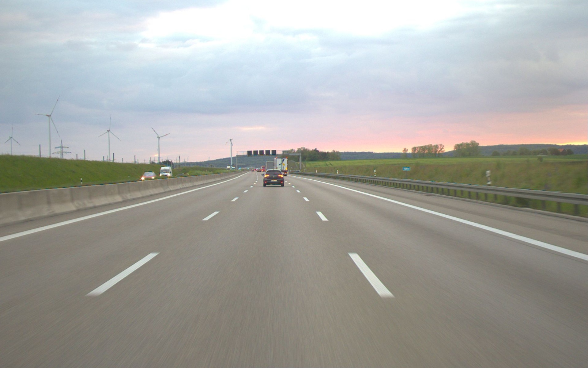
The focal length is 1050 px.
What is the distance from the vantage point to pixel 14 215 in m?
26.7

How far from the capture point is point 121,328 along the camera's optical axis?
9853 mm

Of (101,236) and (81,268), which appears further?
(101,236)

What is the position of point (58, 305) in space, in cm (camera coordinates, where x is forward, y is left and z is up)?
(1143, 254, -135)

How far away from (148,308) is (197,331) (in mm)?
1722

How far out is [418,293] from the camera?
41.5 feet

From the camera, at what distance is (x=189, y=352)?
860cm

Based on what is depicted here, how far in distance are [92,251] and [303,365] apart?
1103 cm

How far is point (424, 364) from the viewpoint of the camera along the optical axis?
8.18 m

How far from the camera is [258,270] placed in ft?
50.5

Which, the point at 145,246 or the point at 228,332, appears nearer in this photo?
the point at 228,332

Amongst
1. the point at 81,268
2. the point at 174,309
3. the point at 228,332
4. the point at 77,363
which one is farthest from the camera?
the point at 81,268

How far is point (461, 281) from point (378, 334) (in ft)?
15.5

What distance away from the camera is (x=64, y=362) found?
8208 mm

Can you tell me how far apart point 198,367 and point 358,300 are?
14.2 ft

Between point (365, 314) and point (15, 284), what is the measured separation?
5096 millimetres

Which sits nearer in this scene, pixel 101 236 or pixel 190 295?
pixel 190 295

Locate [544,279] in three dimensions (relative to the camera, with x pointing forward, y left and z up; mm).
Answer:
(14202, -3417, -1332)

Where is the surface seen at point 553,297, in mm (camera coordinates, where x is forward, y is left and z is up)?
(12367, -3079, -1364)

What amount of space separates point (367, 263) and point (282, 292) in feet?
13.1

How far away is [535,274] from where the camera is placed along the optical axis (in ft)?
48.5

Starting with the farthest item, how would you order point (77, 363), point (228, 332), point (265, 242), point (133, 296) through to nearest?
point (265, 242), point (133, 296), point (228, 332), point (77, 363)

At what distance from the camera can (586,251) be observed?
1882 centimetres
